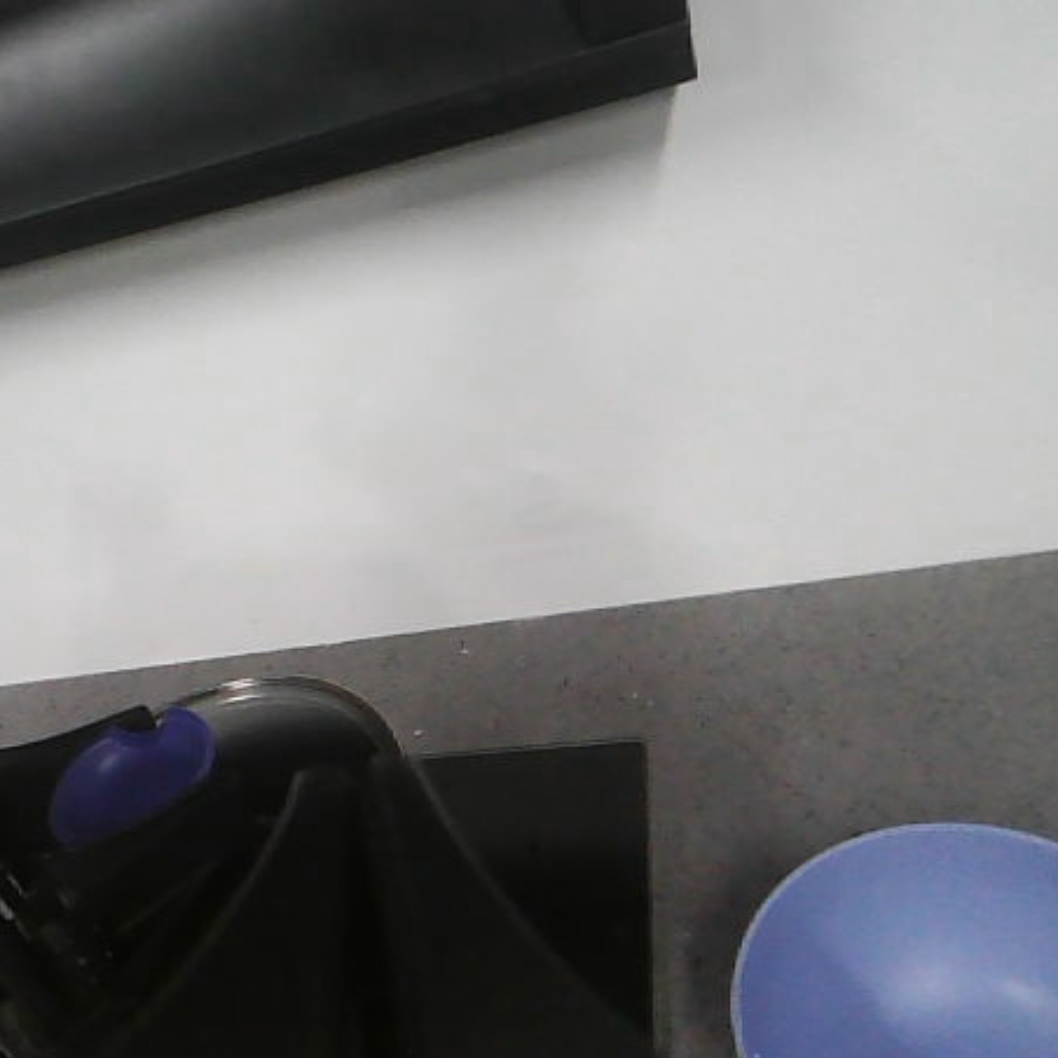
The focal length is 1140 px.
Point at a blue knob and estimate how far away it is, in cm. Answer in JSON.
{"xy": [134, 773], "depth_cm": 39.3}
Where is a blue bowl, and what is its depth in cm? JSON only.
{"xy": [921, 972], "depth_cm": 41.3}
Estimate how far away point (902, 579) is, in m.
0.60
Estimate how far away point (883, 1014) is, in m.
0.41
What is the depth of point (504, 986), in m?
0.07
